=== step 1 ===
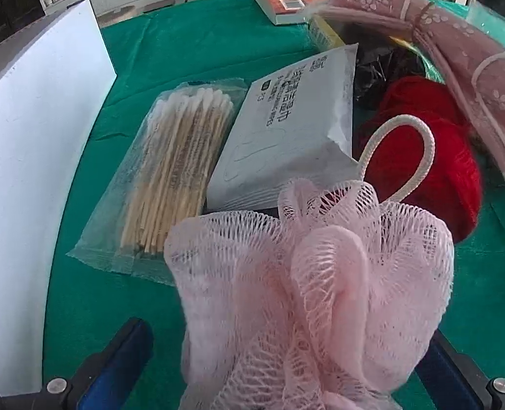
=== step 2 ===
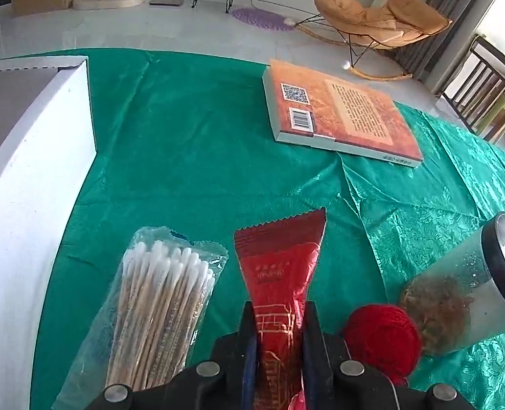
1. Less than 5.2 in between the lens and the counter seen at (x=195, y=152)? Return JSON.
{"value": false}
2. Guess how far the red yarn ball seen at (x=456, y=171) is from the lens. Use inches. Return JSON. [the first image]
{"value_in": 4.1}
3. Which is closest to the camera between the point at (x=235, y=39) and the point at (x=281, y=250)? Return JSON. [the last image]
{"value": "point at (x=281, y=250)"}
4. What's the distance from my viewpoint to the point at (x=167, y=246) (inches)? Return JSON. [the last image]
{"value_in": 7.8}
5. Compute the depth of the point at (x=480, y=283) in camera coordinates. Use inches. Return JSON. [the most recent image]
{"value_in": 6.2}
